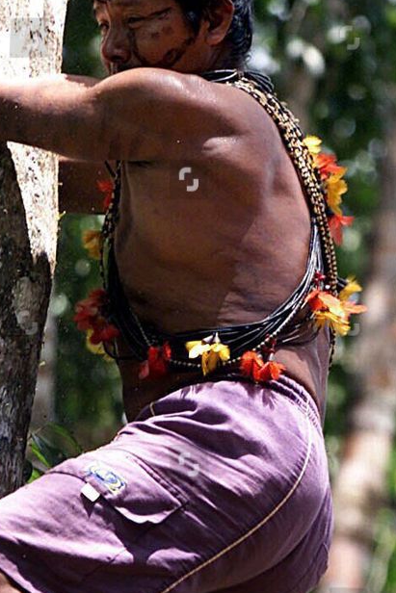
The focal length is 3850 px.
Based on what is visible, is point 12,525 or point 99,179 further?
point 99,179

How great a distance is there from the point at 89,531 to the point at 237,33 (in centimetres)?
132

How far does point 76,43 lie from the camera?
8564mm

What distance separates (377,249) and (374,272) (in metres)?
0.11

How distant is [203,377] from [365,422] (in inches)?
486

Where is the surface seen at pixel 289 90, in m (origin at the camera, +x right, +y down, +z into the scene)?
(0.37, -0.85, 15.83)

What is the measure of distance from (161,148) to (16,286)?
0.32 m

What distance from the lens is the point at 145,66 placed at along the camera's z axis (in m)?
6.31

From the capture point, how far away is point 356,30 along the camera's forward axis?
618 inches

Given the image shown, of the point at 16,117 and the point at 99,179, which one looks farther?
the point at 99,179

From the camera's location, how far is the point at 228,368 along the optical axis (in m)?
6.11

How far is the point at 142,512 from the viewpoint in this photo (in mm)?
5644

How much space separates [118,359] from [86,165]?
54cm

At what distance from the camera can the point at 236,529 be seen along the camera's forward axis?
5.88 m

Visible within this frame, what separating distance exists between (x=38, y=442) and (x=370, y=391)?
1066cm

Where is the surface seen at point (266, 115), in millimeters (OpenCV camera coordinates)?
(111, -295, 6285)

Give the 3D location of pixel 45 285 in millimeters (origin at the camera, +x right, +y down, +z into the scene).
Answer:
(-240, -17, 6069)

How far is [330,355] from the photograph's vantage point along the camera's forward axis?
680 centimetres

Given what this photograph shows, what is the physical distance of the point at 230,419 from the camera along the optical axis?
19.5ft

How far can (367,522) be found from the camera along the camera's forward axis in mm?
17957
